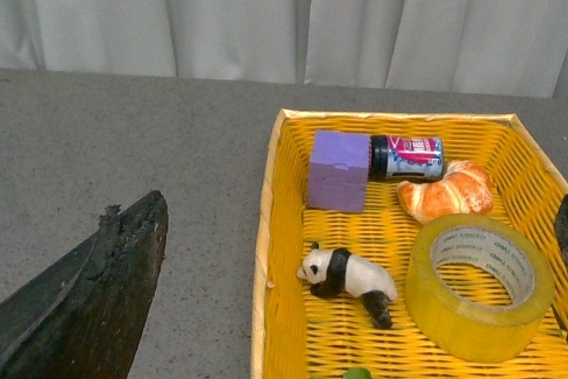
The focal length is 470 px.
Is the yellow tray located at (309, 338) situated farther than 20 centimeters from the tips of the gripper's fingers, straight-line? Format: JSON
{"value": true}

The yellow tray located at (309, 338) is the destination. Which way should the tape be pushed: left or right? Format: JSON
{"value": "left"}

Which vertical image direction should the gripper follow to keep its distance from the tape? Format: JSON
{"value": "up"}

